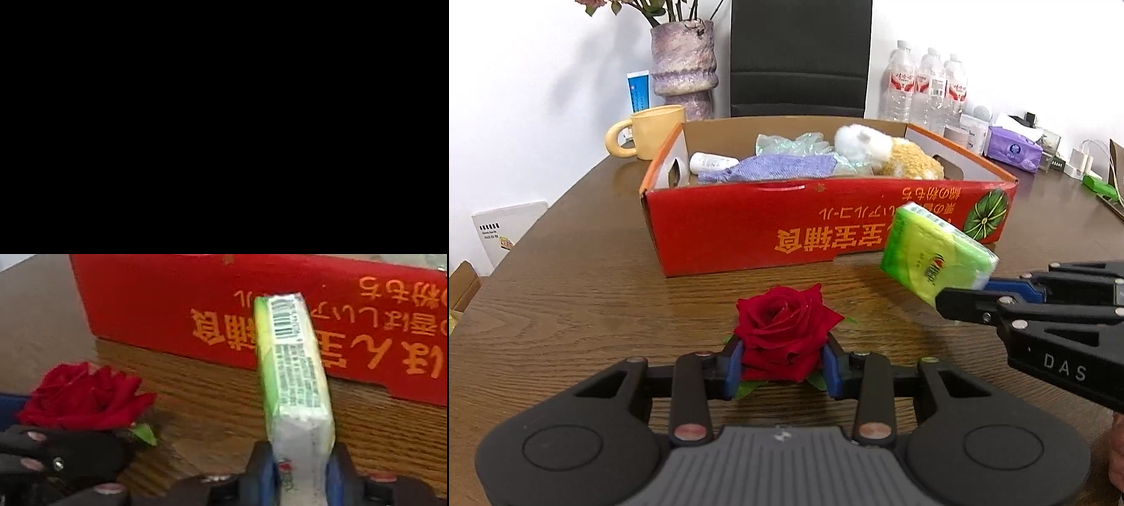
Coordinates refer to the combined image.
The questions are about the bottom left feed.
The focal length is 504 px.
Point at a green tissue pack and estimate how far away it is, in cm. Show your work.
Location: (296, 387)
Edge pixels: (264, 410), (330, 401)
Apparent size = √((330 − 264)² + (410 − 401)²) = 67 px
True size ≈ 1.7 cm
Depth = focal length × true size / apparent size = 504 × 1.7 / 67 = 12.8 cm
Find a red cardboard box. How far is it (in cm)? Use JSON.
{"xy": [367, 346], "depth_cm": 22.9}
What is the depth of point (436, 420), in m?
0.22
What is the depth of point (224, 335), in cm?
25.9
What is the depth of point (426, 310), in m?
0.20
